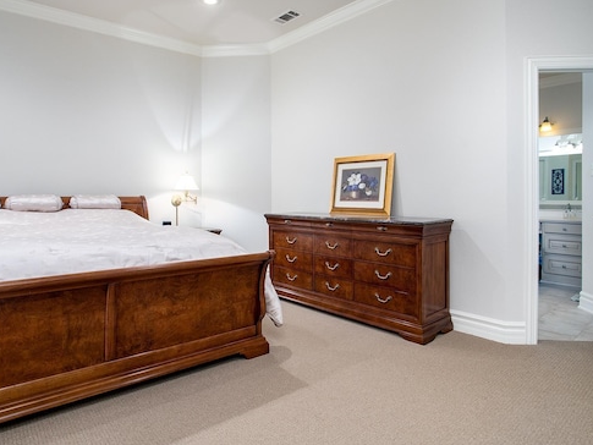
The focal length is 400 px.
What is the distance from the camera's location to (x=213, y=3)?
3.81 meters

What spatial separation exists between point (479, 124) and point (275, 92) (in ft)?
8.31

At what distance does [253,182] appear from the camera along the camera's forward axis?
4.95 metres

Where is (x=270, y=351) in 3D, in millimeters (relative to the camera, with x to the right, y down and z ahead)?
(-182, 896, 2806)

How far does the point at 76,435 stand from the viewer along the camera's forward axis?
5.87 ft

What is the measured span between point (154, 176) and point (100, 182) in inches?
24.0

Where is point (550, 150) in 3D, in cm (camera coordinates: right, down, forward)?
(330, -93, 541)

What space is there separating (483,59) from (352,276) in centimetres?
197

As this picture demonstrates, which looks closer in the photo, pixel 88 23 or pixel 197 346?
pixel 197 346

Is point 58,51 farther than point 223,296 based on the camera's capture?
Yes

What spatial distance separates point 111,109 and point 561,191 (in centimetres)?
561

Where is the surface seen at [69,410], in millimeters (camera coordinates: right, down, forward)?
(-1158, 954, 2007)

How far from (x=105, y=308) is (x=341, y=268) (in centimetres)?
204

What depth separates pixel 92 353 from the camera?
2.05 metres

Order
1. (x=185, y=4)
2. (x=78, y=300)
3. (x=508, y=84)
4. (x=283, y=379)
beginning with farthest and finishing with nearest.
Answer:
1. (x=185, y=4)
2. (x=508, y=84)
3. (x=283, y=379)
4. (x=78, y=300)

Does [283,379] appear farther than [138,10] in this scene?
No

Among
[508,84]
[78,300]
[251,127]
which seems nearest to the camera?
[78,300]

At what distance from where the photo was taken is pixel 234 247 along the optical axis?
2656 millimetres

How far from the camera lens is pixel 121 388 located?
2.19 m

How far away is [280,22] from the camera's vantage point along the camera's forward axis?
430cm

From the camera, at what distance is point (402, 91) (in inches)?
143

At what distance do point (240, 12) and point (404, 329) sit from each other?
336cm

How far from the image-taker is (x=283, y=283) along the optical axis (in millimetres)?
4198
